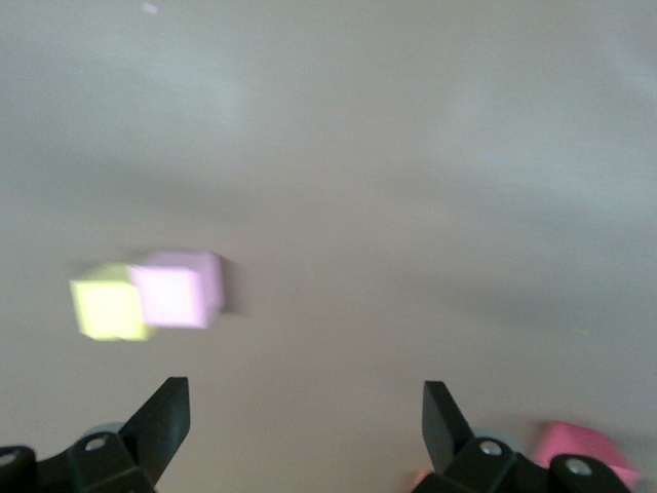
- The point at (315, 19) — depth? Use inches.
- 14.6 inches
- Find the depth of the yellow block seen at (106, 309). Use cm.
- 39.2 centimetres
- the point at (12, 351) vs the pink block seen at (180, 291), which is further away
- the point at (12, 351)
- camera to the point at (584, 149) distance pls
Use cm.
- 39.4 centimetres
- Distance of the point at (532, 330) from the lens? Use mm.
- 450 millimetres
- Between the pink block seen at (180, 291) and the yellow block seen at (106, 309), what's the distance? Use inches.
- 3.1 inches
